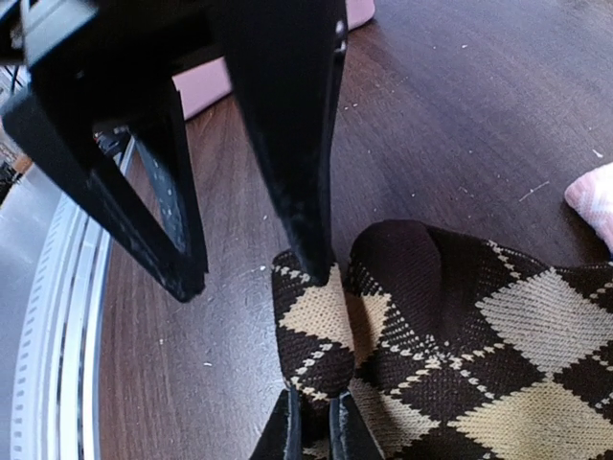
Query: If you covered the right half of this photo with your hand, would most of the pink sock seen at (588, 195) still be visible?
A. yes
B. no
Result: B
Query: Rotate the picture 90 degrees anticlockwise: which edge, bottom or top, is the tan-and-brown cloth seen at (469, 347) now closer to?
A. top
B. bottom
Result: A
